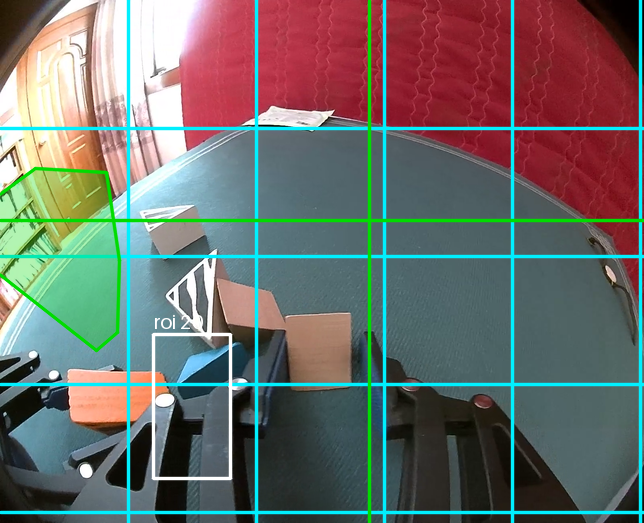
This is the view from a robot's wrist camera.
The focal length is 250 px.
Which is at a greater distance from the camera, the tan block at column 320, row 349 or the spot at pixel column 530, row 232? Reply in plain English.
It's the spot at pixel column 530, row 232.
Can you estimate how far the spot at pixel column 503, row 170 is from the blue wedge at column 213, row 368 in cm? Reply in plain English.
Close to 45.9 cm.
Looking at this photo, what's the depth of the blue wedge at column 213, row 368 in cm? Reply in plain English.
Maybe 9.5 cm.
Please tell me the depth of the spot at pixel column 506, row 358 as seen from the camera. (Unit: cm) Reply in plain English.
Around 12.0 cm.
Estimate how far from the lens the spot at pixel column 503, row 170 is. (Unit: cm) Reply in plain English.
Maybe 30.7 cm.
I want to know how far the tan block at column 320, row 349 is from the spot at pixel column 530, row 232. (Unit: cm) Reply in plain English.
Around 26.5 cm, point to point.
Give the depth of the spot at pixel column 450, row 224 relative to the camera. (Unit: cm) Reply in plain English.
I'd estimate 20.1 cm.
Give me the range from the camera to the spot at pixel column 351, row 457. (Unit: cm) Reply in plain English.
About 9.2 cm from the camera.
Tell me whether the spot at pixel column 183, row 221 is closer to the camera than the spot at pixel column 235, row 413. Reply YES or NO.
NO
